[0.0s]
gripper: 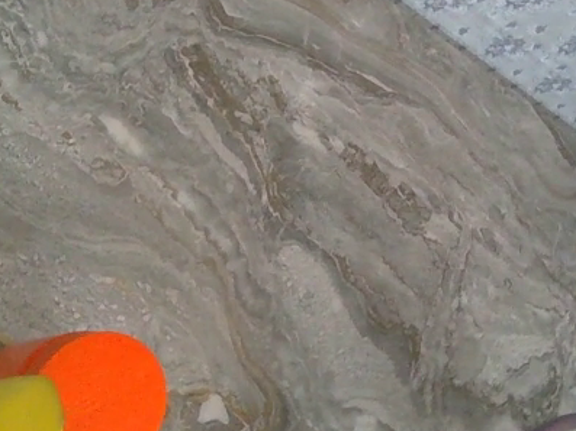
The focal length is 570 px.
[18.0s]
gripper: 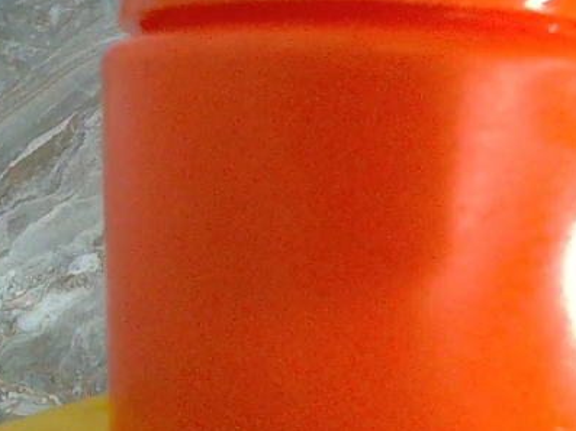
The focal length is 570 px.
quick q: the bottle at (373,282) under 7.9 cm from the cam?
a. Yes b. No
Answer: a
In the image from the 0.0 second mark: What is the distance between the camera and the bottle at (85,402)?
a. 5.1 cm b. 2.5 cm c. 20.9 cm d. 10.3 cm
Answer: c
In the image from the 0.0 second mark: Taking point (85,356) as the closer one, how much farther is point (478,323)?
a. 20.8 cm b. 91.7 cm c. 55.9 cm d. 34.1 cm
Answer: d
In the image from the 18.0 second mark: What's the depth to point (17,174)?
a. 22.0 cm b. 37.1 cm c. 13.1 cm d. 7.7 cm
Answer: b
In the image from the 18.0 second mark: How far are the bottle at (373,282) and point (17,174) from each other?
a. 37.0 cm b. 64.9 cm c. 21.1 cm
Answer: a
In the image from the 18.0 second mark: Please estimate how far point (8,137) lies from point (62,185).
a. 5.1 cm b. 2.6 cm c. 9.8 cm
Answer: a
